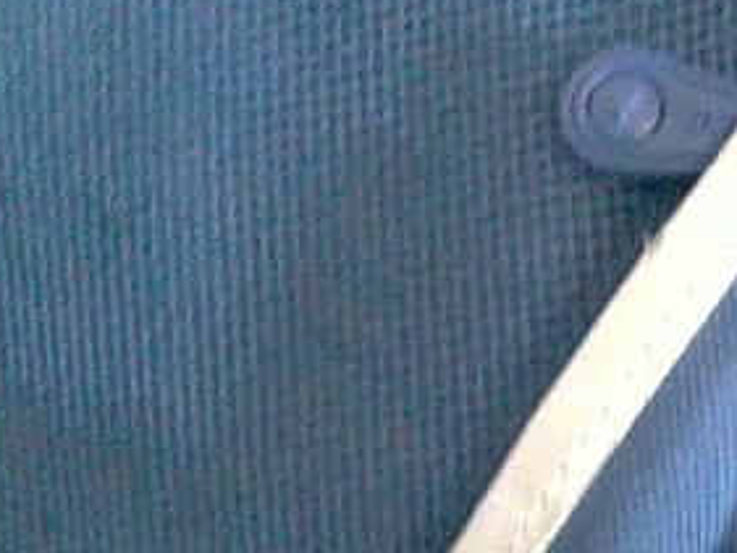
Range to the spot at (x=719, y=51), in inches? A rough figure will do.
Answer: Approximately 4in
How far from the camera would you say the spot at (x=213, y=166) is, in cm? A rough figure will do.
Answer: Approximately 14cm
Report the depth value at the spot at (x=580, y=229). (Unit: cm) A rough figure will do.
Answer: Approximately 12cm
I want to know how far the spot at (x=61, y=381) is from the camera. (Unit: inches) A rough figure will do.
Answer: Approximately 5in
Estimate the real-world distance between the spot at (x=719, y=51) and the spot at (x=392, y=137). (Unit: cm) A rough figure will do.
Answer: Approximately 4cm
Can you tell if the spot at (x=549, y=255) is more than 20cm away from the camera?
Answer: Nope
